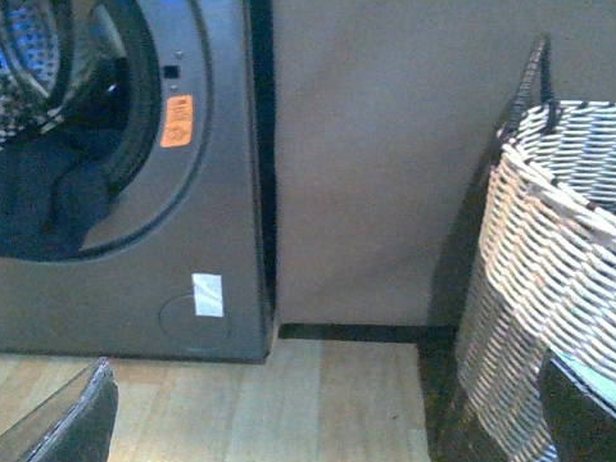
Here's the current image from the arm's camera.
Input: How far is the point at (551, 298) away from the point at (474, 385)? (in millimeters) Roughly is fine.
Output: 161
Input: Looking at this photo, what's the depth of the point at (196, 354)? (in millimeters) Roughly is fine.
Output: 657
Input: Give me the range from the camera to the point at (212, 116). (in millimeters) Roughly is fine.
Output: 531
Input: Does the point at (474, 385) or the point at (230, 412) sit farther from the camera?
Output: point at (230, 412)
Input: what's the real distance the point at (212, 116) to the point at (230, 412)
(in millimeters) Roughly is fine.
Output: 413
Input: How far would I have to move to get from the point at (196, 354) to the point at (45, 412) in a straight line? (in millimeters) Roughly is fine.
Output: 603
